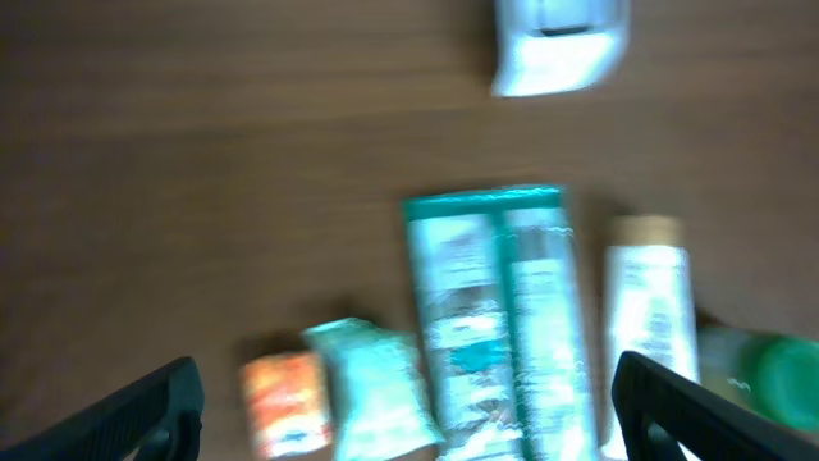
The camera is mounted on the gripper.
**Question:** On which side, left or right, of the fingers is the pale green packet located at [385, 428]?
**Answer:** Left.

**Question:** remaining TCP advance to the pale green packet located at [385, 428]? (in centimeters) Round it. Say it as you would aloud.
**Answer:** Fifteen centimetres.

**Question:** How far should the hand move laterally to line up with the green round lid? (in centimeters) Round it. Say it as you would aloud.
**Answer:** Twenty-eight centimetres to the right.

